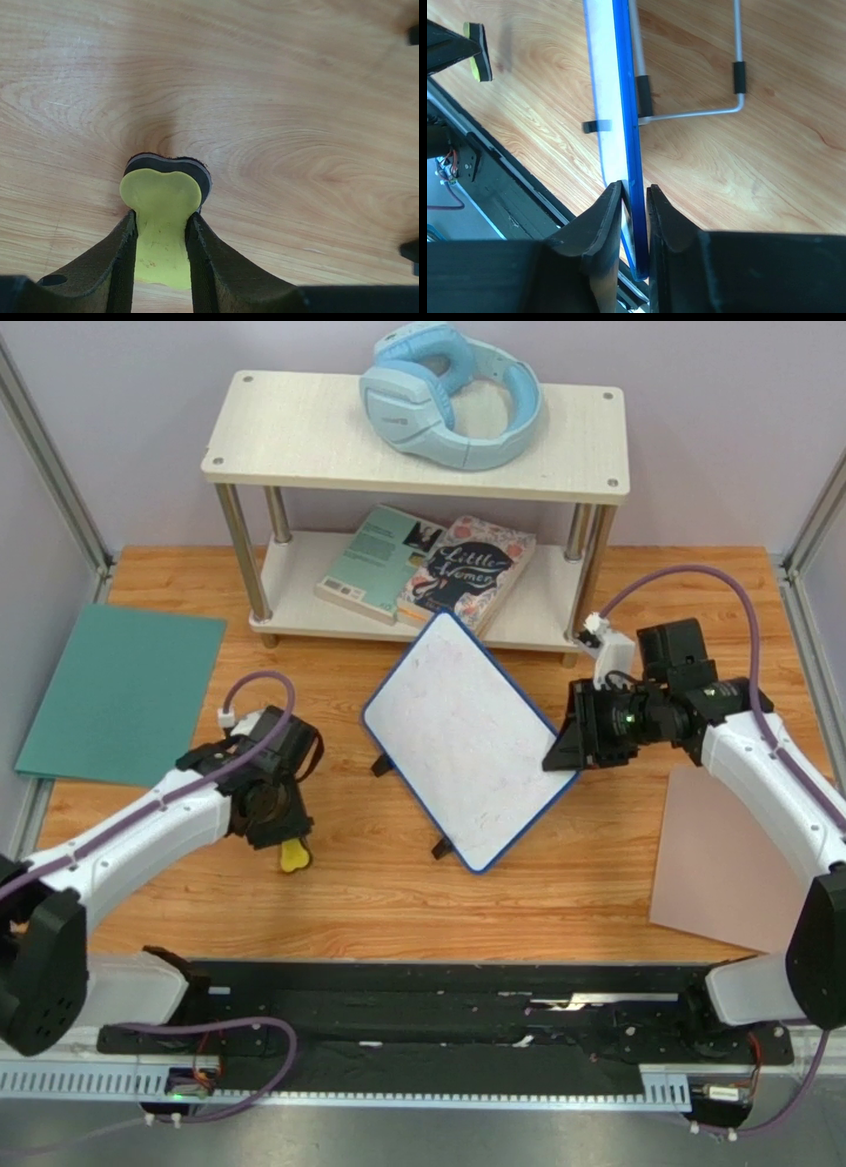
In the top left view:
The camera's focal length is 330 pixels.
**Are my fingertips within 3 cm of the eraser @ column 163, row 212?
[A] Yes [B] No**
[A] Yes

